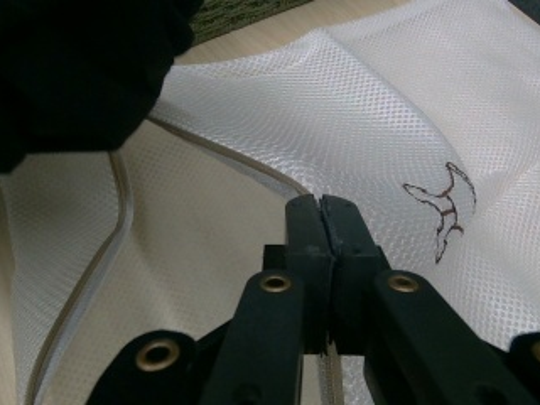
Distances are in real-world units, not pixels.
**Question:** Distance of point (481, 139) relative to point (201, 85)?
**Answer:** 22.0 cm

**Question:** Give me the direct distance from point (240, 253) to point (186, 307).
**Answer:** 4.5 cm

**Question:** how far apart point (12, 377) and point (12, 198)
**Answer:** 10.5 cm

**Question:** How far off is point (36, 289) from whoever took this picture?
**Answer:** 21.1 cm

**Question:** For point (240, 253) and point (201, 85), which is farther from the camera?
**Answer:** point (201, 85)

